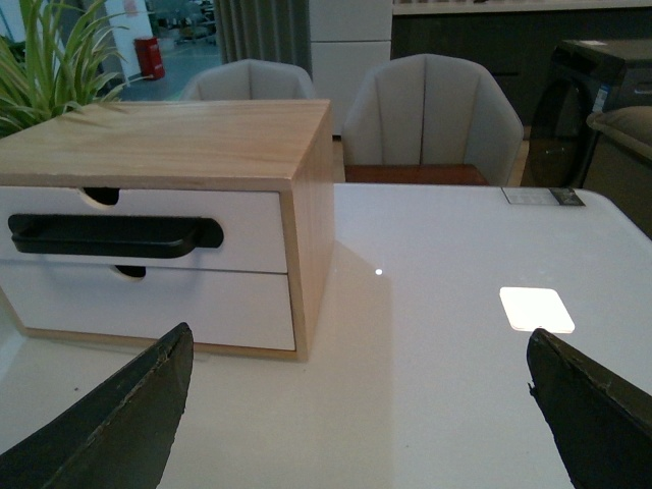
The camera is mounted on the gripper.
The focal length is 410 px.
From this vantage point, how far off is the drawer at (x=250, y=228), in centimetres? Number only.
34.5
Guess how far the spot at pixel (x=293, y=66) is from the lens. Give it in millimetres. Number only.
1201
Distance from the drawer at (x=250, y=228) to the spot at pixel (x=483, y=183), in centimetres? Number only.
87.8
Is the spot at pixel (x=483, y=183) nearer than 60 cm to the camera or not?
no
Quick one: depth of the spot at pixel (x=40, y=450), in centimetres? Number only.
6.1
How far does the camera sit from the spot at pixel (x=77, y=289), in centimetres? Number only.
41.3
